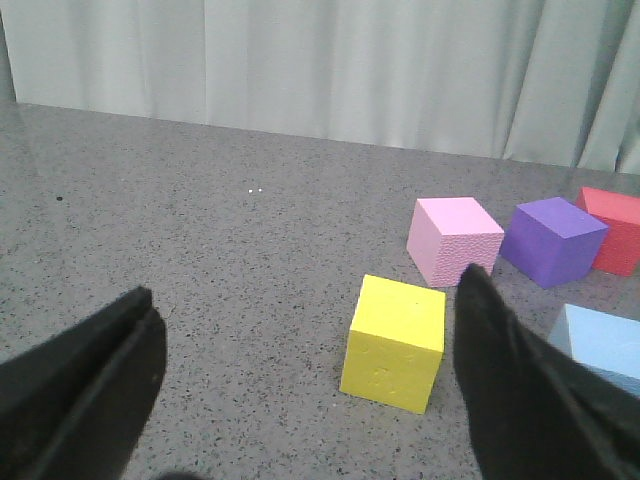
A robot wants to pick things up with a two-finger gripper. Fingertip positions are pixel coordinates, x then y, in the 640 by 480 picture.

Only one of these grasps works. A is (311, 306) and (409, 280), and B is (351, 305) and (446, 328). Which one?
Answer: B

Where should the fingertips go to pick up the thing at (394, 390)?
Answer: [[338, 327], [451, 356]]

